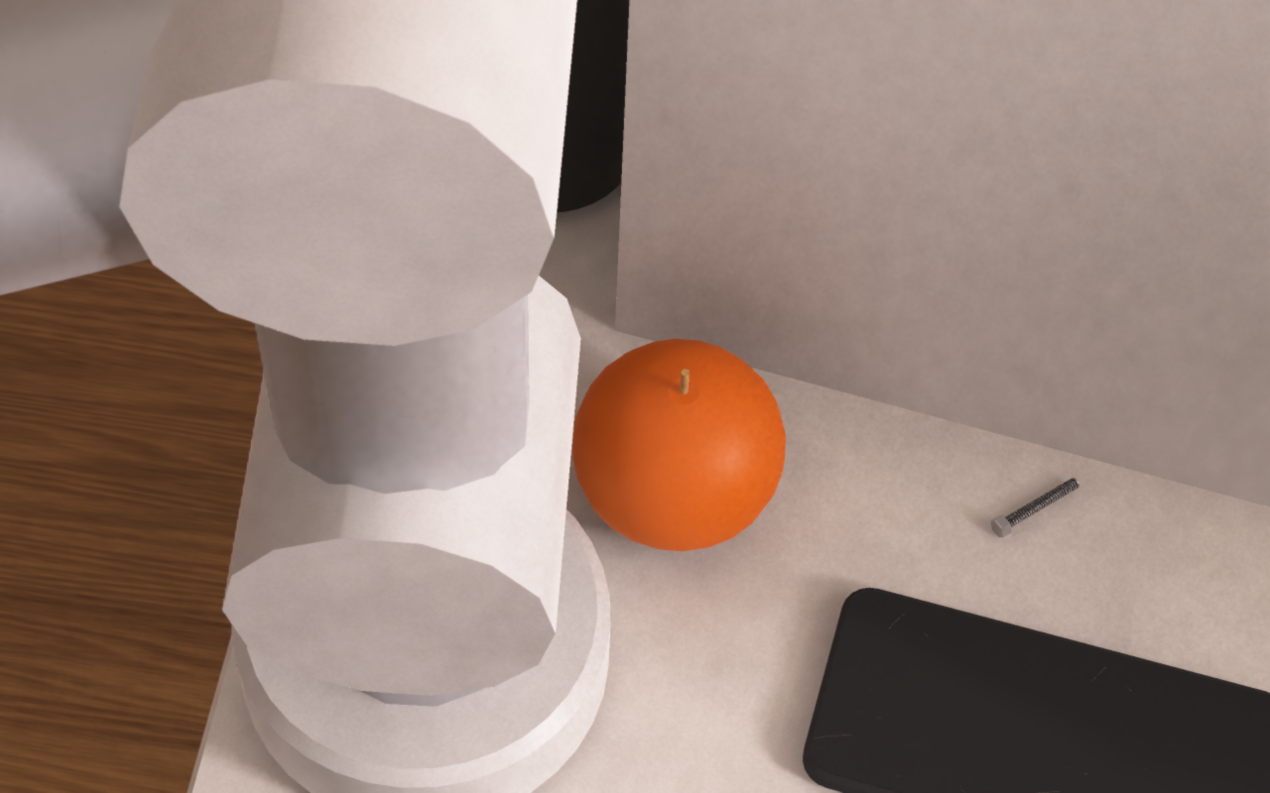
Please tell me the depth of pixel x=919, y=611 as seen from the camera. About 28.7 inches
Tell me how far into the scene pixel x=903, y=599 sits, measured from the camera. About 28.8 inches
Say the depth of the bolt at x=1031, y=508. About 29.8 inches
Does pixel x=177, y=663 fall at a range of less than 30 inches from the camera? No
